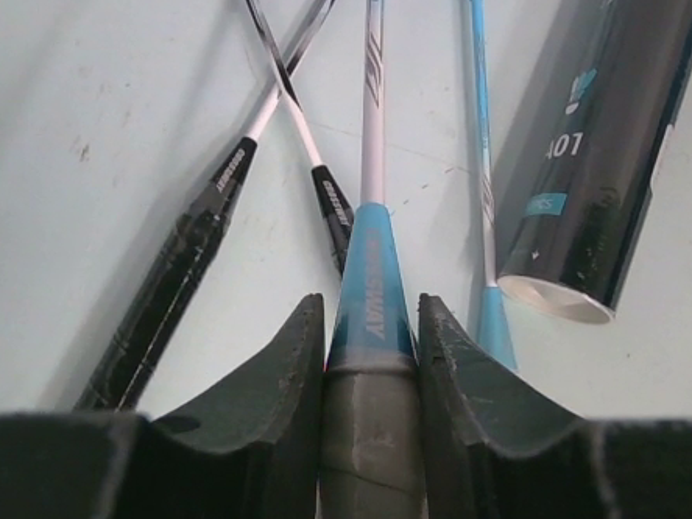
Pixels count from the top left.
i need the depth for the point at (201,285)
Answer in millimeters. No need to be exact. The camera is 330 mm from the point at (201,285).
please estimate depth for the point at (589,131)
Answer in millimeters. No need to be exact. Depth: 332 mm.
How much distance lies between the point at (630,315) and the point at (201,285), point to point (millimeters)? No need to be exact. roughly 263 mm
Using depth, how far is the point at (222,164) from the point at (443,128) (millimeters)? No need to be exact. approx 136 mm
How far is the point at (222,164) from me, looking through this camera (millimeters)? No need to be exact. Its depth is about 326 mm.
